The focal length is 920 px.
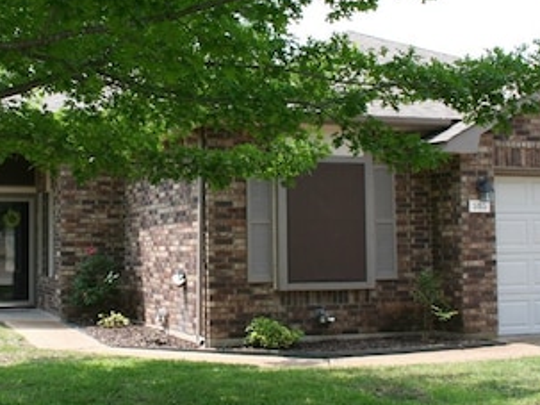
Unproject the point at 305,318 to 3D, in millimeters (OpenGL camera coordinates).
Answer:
(473, -1578, -12755)

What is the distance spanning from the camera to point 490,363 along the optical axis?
11208 mm

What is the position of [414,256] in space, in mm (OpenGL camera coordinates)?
(2062, -763, -13616)

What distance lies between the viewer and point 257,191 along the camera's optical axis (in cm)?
1234

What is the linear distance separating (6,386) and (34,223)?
9783mm

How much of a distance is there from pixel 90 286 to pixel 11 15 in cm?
904

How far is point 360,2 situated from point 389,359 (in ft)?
19.6

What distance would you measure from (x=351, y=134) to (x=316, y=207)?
5135mm

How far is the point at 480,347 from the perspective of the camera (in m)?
12.7

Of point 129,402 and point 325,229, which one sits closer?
point 129,402

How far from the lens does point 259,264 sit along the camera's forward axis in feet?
40.6

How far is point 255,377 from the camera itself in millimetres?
9907

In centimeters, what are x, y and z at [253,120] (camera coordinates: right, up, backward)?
(-13, 65, -723)

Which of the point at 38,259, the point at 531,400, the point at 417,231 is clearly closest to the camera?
the point at 531,400

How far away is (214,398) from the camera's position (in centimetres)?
863

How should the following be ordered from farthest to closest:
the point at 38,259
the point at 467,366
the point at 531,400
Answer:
the point at 38,259, the point at 467,366, the point at 531,400

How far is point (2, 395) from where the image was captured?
334 inches

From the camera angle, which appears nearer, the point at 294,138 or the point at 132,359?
the point at 294,138

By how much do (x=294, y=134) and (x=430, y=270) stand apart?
20.1 feet

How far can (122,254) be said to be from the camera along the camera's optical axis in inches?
623

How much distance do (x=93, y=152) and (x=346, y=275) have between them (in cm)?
596

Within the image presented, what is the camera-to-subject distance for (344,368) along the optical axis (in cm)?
1077
